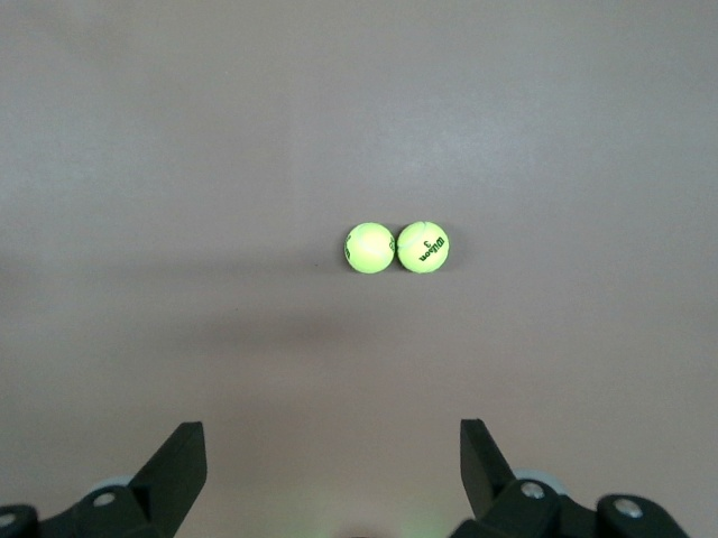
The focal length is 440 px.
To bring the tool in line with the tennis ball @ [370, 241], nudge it right.
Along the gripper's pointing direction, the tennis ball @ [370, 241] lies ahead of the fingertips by 0.40 meters.
